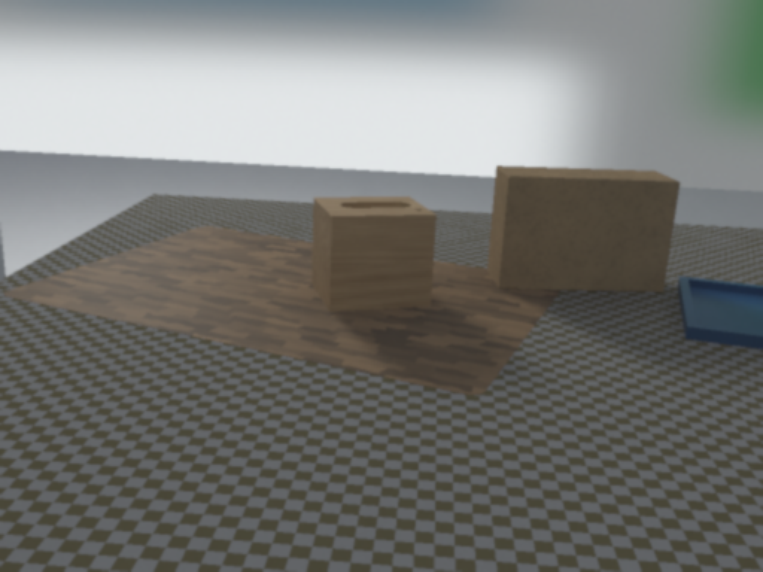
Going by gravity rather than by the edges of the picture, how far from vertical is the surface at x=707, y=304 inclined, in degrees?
90
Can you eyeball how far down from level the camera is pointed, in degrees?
17
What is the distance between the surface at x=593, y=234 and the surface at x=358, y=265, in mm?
211
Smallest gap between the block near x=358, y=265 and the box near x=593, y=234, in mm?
74
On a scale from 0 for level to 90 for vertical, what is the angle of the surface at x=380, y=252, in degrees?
90
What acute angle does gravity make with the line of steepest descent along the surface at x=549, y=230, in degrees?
0
